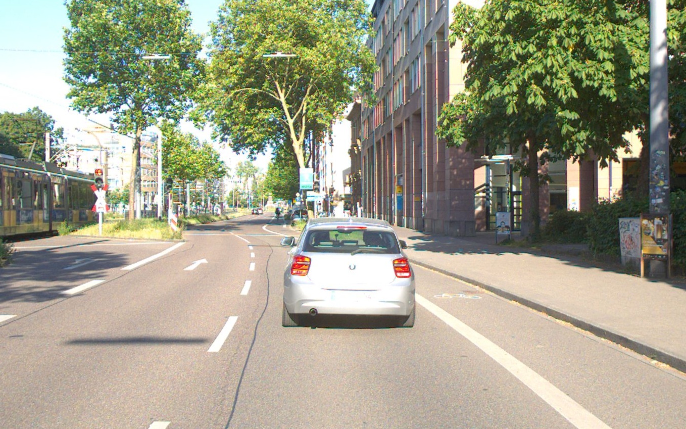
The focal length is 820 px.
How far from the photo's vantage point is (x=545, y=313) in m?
12.7

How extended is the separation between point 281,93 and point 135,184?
21066 millimetres

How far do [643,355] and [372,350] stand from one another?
302 centimetres

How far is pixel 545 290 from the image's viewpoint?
48.6 ft

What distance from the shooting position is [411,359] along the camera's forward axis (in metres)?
8.58

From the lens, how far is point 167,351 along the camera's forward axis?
889 cm

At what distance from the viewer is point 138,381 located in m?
7.44

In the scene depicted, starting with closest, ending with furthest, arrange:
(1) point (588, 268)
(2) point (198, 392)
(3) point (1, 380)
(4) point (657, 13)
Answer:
1. (2) point (198, 392)
2. (3) point (1, 380)
3. (4) point (657, 13)
4. (1) point (588, 268)

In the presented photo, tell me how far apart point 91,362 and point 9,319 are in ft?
12.3

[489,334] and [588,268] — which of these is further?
[588,268]

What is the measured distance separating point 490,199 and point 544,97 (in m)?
29.4

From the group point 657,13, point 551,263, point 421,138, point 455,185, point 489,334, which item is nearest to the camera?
point 489,334

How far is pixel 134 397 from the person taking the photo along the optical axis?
269 inches

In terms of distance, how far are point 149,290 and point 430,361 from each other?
27.8ft

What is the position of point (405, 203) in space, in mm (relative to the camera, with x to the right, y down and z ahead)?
(4434, -769, 57869)

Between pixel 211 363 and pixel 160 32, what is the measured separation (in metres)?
39.5

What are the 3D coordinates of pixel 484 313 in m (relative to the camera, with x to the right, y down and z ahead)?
(2.17, 1.45, 12.45)

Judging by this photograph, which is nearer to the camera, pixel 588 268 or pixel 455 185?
pixel 588 268

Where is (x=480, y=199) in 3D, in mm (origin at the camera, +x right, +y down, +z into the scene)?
(8134, -825, 48149)

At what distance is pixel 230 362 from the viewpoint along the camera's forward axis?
8.50 m

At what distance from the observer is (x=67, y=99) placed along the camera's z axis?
44.2 meters

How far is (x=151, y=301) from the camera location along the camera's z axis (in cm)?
1376

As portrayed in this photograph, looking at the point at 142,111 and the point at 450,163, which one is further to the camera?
the point at 142,111
